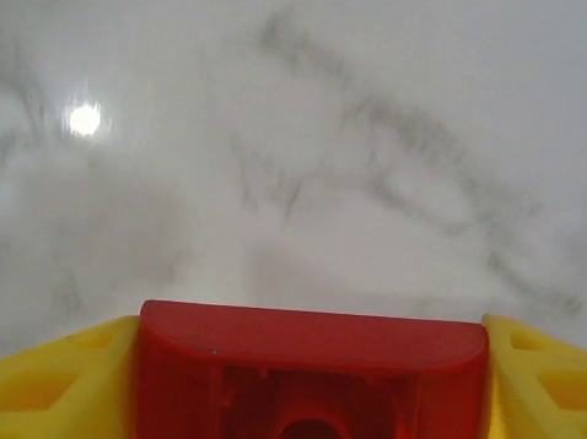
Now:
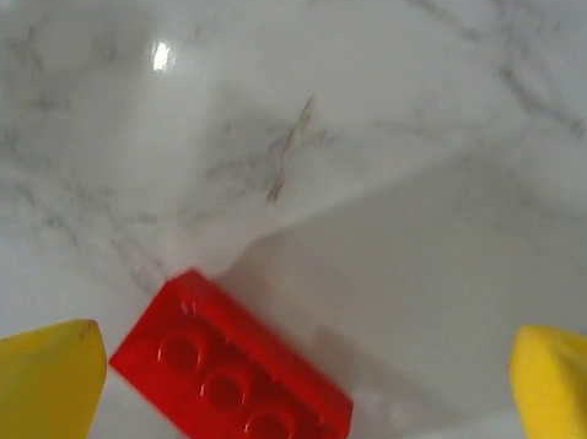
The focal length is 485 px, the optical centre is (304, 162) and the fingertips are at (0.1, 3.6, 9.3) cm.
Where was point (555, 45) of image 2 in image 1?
[538, 230]
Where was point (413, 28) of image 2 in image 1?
[394, 232]
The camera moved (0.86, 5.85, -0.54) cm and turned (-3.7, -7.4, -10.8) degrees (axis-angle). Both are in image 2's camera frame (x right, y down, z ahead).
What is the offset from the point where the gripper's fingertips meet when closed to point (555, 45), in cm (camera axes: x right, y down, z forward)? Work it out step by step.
Same point in image 1: (538, 230)
Lens distortion: small
Corrected for the turn = (538, 230) rotated by (3.7, 7.4, 10.8) degrees = (602, 254)
Parallax in y = 254 - 45 = 209 px
Pixels from centre = 254 - 162 = 92 px
Depth = (focal length * move down - pixels from centre * move ahead) / parallax = (485 * 5.85 - 92 * (-0.54)) / 209 = (2837.25 - (-49.68)) / 209 = 2886.93 / 209 = 13.8 cm
Right of the camera = (x - centre x) * depth / focal length = (555 - 304) * 13.8 / 485 = 7.1 cm
Down from the camera = (y - centre y) * depth / focal length = (45 - 162) * 13.8 / 485 = -3.3 cm
From the fingertips = (right, down, depth) - fingertips = (7.1, -3.3, 13.8) - (0.1, 3.6, 9.3) = (7.0, -6.9, 4.5) cm
If I closed now, would that point be between the fingertips? no
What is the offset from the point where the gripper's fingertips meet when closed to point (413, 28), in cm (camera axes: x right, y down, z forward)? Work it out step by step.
Same point in image 1: (394, 232)
Lens distortion: small
Corrected for the turn = (394, 232) rotated by (3.7, 7.4, 10.8) degrees = (447, 224)
Parallax in y = 224 - 28 = 196 px
Pixels from centre = 224 - 162 = 62 px
Depth = (focal length * move down - pixels from centre * move ahead) / parallax = (485 * 5.85 - 62 * (-0.54)) / 196 = (2837.25 - (-33.48)) / 196 = 2870.73 / 196 = 14.6 cm
Right of the camera = (x - centre x) * depth / focal length = (413 - 304) * 14.6 / 485 = 3.3 cm
Down from the camera = (y - centre y) * depth / focal length = (28 - 162) * 14.6 / 485 = -4.0 cm
From the fingertips = (right, down, depth) - fingertips = (3.3, -4.0, 14.6) - (0.1, 3.6, 9.3) = (3.2, -7.6, 5.3) cm
If I closed now, would that point be between the fingertips? no
